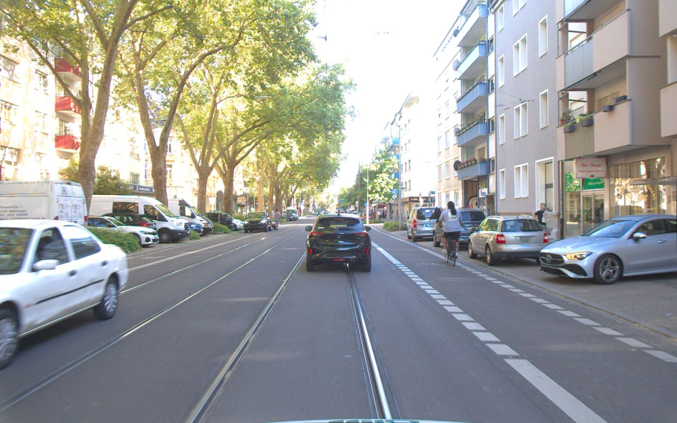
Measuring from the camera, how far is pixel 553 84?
28180 mm

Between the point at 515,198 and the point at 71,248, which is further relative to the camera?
the point at 515,198

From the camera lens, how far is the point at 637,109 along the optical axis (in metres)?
18.6

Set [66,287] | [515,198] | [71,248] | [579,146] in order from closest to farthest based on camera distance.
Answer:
1. [66,287]
2. [71,248]
3. [579,146]
4. [515,198]

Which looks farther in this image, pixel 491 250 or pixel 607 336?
pixel 491 250

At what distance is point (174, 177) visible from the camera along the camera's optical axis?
3052 inches

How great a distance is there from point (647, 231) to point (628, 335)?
788cm

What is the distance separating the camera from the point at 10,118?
125 ft

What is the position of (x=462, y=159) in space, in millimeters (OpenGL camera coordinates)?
(10082, 3945, -48284)

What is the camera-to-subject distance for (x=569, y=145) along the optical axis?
23.1 meters

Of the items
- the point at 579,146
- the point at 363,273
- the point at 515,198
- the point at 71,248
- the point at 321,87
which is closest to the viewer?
the point at 71,248

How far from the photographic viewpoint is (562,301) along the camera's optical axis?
34.9 feet

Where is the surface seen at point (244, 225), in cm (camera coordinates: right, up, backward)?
(-900, -148, -5130)

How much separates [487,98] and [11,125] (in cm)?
3217

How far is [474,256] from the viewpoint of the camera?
65.4ft

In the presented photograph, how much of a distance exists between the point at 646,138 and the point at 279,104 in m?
29.7

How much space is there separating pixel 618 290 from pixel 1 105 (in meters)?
37.5

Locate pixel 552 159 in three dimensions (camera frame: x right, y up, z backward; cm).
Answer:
(1048, 235, -2872)

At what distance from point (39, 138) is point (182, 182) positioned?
38337 millimetres

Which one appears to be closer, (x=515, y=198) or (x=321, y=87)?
(x=515, y=198)

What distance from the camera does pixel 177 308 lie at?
9.07 m

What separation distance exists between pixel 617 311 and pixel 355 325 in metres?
4.76

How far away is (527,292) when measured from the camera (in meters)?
11.9
